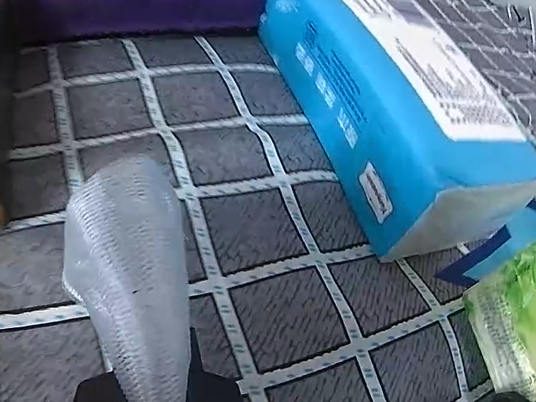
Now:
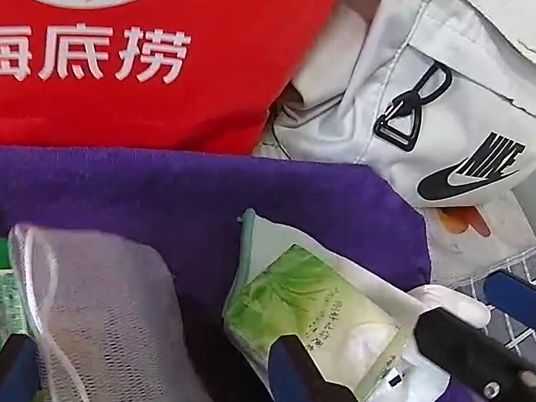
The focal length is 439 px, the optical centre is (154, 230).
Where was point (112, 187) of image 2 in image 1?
out of view
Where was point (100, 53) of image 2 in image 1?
out of view
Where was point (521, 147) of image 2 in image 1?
out of view
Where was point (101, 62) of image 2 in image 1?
out of view
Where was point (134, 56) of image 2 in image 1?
out of view
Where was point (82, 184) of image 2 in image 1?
out of view
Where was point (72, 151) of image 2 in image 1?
out of view
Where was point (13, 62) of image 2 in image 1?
out of view
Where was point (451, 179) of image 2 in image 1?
out of view
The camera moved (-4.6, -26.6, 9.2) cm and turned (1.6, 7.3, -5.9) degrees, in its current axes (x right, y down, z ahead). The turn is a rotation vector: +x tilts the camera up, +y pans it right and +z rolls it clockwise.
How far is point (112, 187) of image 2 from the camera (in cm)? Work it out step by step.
In image 1: out of view, so can't triangulate
Estimated depth ≈ 22.0 cm
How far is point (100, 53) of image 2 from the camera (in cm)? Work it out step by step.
In image 1: out of view, so can't triangulate
Estimated depth ≈ 17.2 cm
